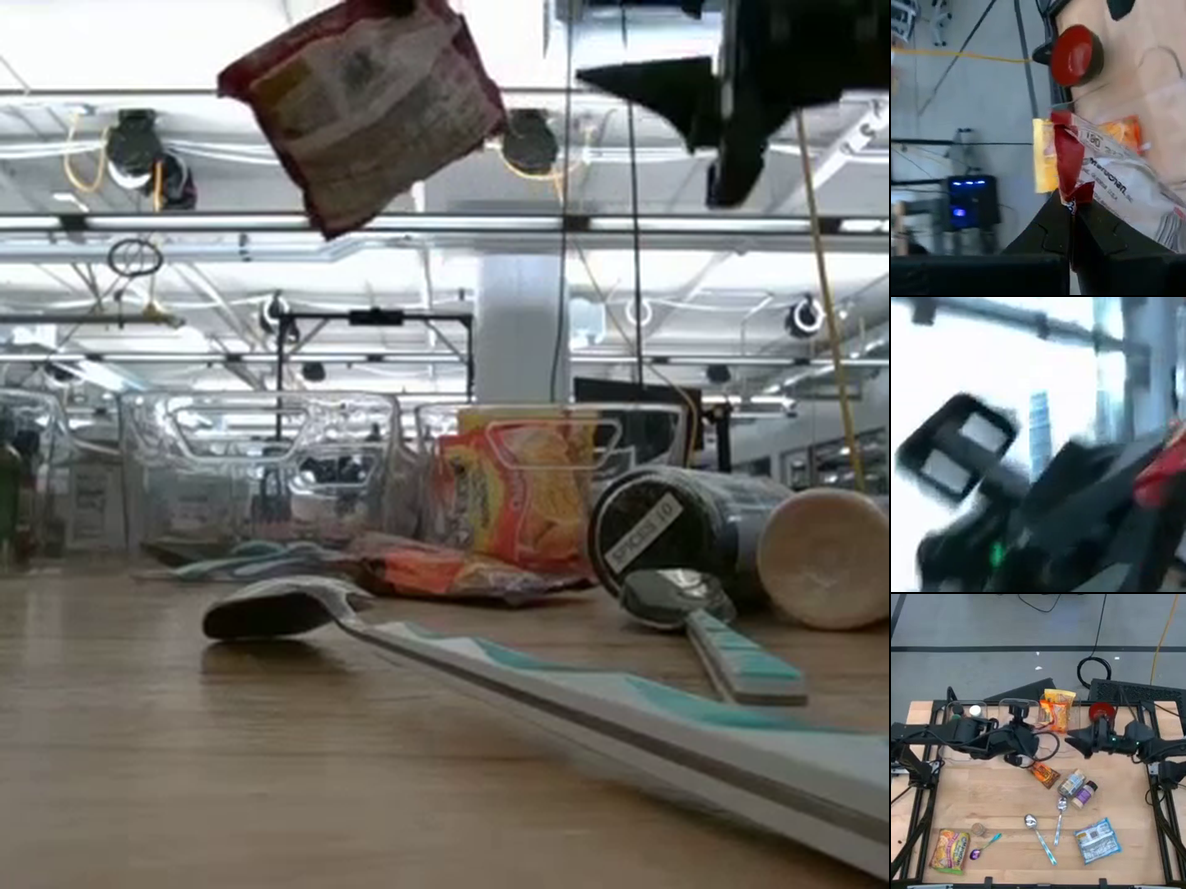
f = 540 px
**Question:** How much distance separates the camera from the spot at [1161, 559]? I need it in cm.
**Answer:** around 23 centimetres

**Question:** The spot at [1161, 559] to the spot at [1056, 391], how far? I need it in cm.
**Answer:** around 413 centimetres

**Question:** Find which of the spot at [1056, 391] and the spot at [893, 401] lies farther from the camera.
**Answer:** the spot at [1056, 391]

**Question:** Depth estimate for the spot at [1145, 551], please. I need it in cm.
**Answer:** around 23 centimetres

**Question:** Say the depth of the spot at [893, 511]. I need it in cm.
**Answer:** around 328 centimetres

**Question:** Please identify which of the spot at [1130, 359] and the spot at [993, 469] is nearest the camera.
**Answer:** the spot at [993, 469]

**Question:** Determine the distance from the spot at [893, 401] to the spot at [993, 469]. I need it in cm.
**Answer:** around 307 centimetres

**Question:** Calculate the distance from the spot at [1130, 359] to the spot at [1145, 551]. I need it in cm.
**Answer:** around 482 centimetres

